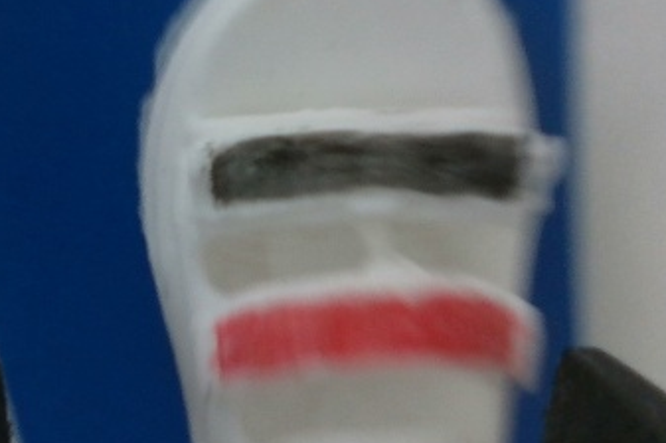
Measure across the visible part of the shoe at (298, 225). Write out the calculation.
Physical size ≈ 7.5 cm
Edge pixels: (143, 225), (538, 225)
Size in the image = 538 − 143 = 395 px
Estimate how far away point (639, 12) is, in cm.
15.6
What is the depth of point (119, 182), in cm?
16.2
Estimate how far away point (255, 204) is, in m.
0.149
